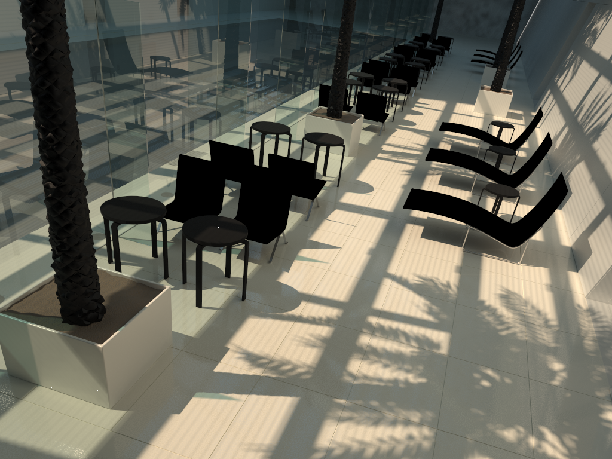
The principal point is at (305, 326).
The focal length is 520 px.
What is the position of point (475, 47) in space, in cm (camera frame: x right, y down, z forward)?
(1091, -1796, 3355)

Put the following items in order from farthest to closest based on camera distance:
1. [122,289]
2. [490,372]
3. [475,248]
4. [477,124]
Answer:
[477,124] > [475,248] > [490,372] > [122,289]

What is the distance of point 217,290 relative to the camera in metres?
5.94

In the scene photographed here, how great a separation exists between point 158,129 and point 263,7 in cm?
378

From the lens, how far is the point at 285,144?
10.9 metres

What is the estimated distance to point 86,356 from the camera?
3997 mm

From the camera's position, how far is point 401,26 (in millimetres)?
21748

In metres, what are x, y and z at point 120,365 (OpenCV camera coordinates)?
(-1.50, 0.32, 4.21)

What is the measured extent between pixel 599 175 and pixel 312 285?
18.3ft

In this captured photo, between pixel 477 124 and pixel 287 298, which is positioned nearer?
pixel 287 298

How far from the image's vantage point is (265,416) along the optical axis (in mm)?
4406

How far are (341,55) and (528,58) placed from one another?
73.4 feet

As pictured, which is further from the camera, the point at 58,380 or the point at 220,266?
the point at 220,266

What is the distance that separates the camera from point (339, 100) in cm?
1061

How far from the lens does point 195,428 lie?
4196 mm

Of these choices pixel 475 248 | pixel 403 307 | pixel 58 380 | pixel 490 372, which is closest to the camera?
pixel 58 380

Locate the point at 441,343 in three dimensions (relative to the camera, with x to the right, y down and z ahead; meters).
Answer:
(1.46, 0.19, 5.60)

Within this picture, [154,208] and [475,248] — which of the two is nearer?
[154,208]

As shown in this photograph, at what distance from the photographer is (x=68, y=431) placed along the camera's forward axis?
13.2 ft

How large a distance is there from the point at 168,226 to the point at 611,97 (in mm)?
8745

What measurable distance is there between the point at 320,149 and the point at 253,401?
7.70 m

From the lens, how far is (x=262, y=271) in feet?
21.0

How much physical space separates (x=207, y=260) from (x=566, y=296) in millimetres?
4683
